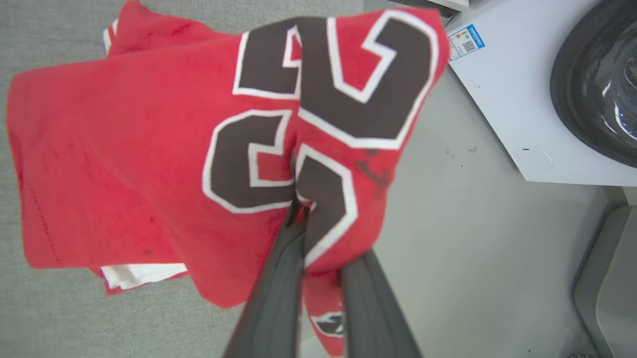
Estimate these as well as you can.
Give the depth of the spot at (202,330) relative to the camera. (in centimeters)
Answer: Approximately 18.2 cm.
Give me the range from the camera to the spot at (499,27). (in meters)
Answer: Approximately 0.556 m.
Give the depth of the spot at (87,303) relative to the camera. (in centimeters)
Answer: Approximately 15.4 cm.
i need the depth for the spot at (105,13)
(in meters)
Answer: Approximately 0.149 m.
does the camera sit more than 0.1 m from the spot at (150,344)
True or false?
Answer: True.
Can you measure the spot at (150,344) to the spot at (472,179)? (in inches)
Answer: Approximately 33.9 in.
